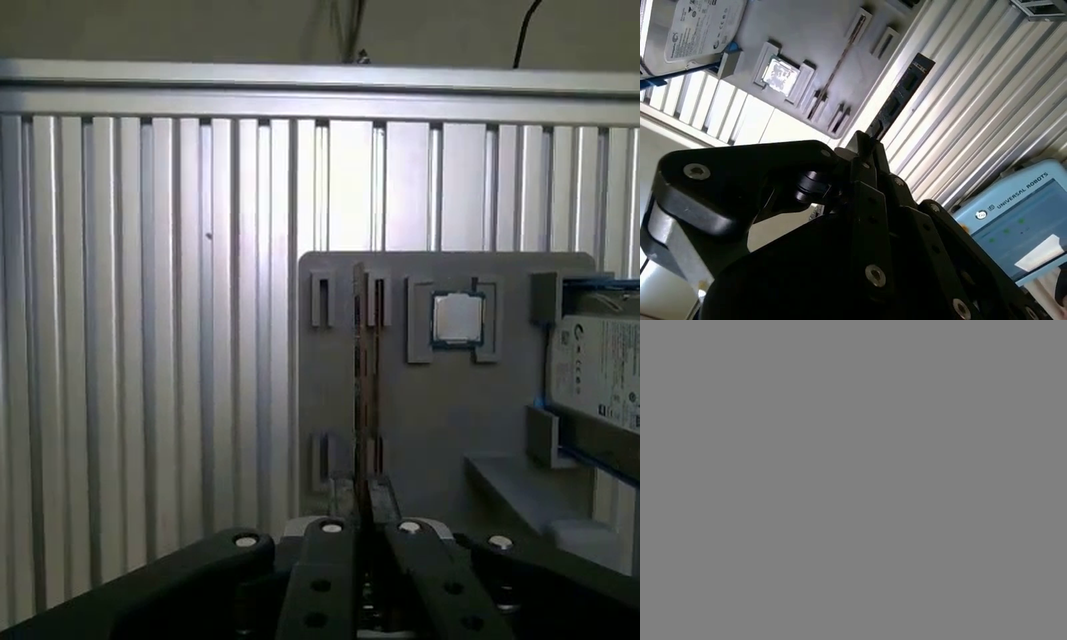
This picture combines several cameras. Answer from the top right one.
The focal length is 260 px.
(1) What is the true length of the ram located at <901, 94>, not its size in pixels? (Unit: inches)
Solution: around 2.0 inches
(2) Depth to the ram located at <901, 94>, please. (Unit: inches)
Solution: around 5.5 inches
